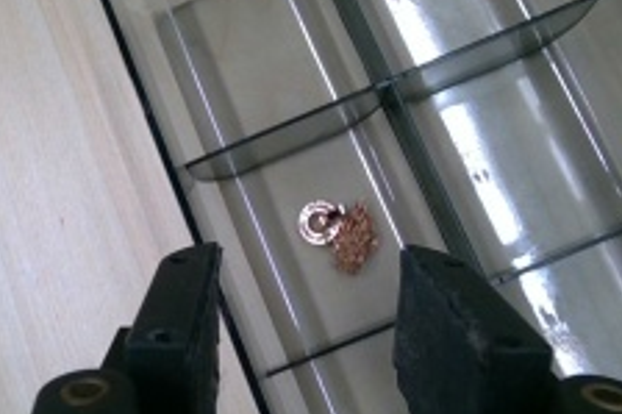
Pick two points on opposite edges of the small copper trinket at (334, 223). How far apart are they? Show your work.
Real size ≈ 2.2 cm
Edge pixels: (314, 204), (369, 254)
Apparent size = √((369 − 314)² + (254 − 204)²) = 74 px
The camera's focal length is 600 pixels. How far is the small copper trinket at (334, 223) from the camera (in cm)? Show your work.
Distance from the camera = focal length × real size / apparent size = 600 × 2.2 / 74 = 17.8 cm
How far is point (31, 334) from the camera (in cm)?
18.6
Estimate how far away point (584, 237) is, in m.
0.172
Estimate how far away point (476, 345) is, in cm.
7.1
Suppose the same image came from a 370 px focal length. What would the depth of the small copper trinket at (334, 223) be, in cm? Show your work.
Distance from the camera = focal length × real size / apparent size = 370 × 2.2 / 74 = 11.0 cm
